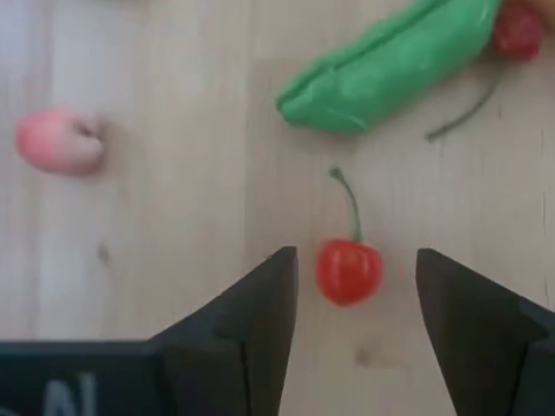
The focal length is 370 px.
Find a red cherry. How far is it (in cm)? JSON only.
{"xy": [348, 260], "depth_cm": 13.7}
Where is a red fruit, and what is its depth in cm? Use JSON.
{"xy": [518, 35], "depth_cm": 13.8}
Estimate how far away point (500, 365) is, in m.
0.06
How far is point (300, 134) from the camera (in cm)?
16.2
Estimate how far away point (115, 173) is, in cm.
16.8
